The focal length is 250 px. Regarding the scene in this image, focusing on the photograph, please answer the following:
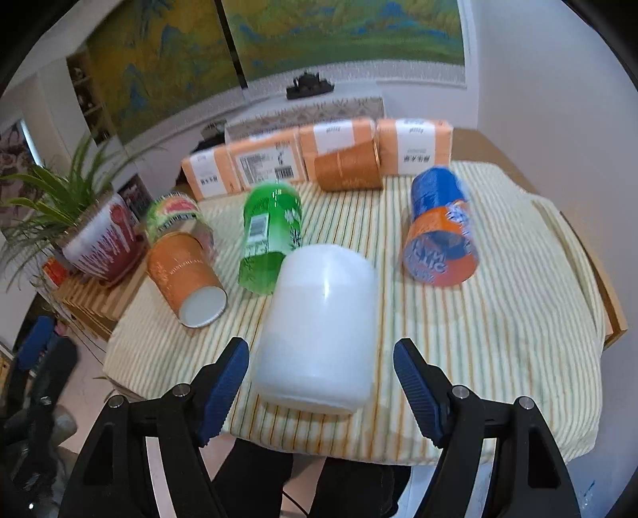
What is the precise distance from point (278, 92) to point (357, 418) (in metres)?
1.80

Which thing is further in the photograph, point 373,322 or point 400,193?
point 400,193

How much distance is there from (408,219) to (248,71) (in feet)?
5.59

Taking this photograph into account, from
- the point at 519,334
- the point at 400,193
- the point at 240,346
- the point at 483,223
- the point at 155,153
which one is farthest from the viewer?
the point at 155,153

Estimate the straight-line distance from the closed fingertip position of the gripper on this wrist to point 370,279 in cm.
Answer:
6.1

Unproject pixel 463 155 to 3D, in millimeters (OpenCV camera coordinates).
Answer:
(733, -614, 989)

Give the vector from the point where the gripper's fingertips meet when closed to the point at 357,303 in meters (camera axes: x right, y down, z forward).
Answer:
(0.022, -0.020, 0.020)

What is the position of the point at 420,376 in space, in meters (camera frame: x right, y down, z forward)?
(0.036, 0.036, 0.078)

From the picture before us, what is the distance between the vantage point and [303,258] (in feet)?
0.54

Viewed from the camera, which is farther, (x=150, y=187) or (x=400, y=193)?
(x=150, y=187)

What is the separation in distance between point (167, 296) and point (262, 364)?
5.22 inches

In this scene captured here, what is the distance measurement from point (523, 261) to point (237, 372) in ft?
0.93

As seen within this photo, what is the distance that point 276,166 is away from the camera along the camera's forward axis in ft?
1.16

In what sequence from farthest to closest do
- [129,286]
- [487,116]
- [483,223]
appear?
1. [487,116]
2. [129,286]
3. [483,223]

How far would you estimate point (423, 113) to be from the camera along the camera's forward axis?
1.28 meters

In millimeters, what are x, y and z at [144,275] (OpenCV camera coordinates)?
(-306, -1, 351)

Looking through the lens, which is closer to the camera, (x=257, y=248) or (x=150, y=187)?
(x=257, y=248)

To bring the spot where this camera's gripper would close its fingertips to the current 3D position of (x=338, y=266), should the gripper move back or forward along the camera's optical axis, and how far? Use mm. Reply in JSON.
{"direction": "forward", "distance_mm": 29}

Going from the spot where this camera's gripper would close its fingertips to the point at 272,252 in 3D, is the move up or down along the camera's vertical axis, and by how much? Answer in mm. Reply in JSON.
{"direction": "up", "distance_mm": 55}

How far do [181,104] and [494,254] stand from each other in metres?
2.15

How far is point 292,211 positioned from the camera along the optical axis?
0.24 meters

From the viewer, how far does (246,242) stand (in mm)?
206

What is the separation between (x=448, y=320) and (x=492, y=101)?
5.226 ft

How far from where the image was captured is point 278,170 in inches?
14.10

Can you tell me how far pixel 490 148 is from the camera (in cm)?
102.9

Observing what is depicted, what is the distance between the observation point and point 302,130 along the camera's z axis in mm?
315

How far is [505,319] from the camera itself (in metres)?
0.17
